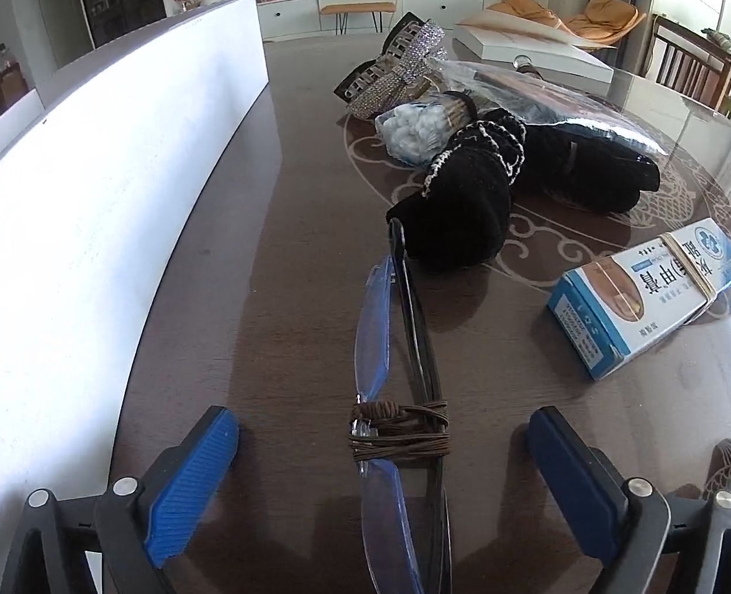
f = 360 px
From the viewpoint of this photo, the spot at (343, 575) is 0.087 m away.
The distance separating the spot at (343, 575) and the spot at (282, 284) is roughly 0.117 m.
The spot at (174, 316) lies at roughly 0.148 m from the camera.
